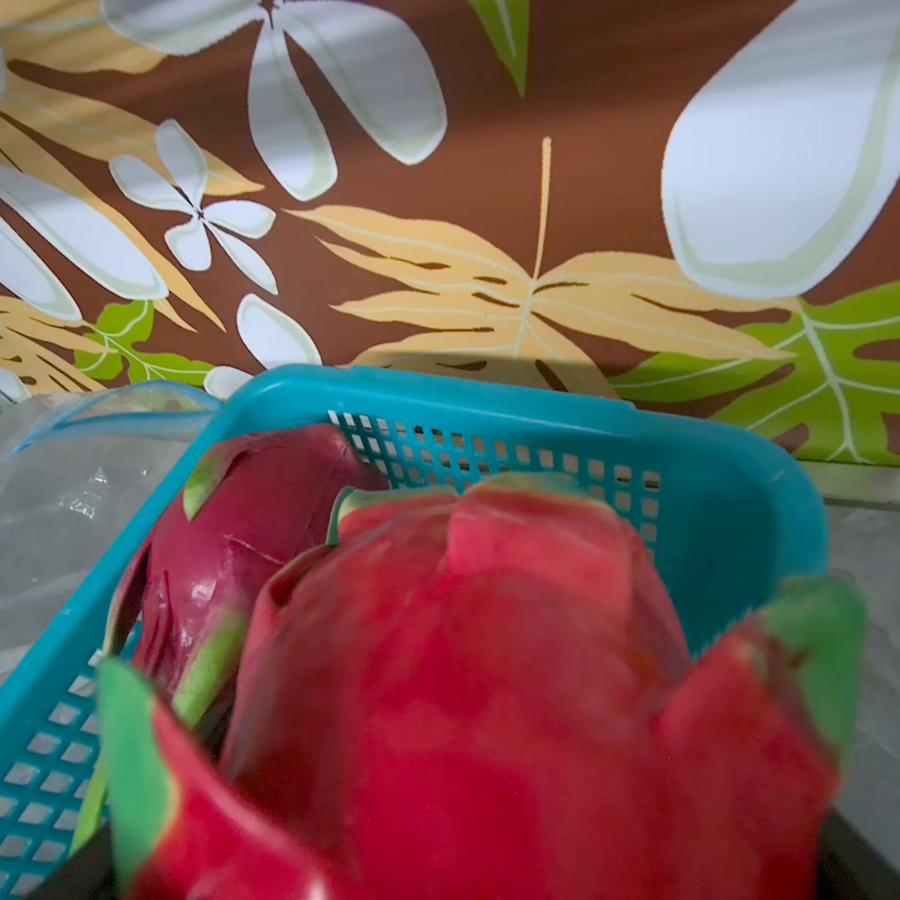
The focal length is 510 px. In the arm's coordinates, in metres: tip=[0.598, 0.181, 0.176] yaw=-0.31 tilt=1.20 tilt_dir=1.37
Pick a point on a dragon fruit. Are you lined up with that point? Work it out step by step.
Dragon fruit: pixel (264, 485)
Going straight down, the gripper lands at: (574, 841)
Gap right in the image ≈ -0.092 m
Gap up in the image ≈ 0.093 m
Image right, in the arm's axes = (cos(yaw), sin(yaw)) = (cos(-0.31), sin(-0.31)) = (0.952, -0.305)
Image up, in the arm's axes = (-sin(yaw), cos(yaw)) = (0.305, 0.952)
Move = gap right * image right + gap up * image up = -0.092 * (0.952, -0.305) + 0.093 * (0.305, 0.952) = (-0.059, 0.117) m
New position = tip + move = (0.598, 0.181) + (-0.059, 0.117) = (0.539, 0.298) m
Distance to move = sqrt((-0.059)^2 + 0.117^2) = 0.131 m
Lined up (within 0.02 m)? 0.131 >= 0.02, so no
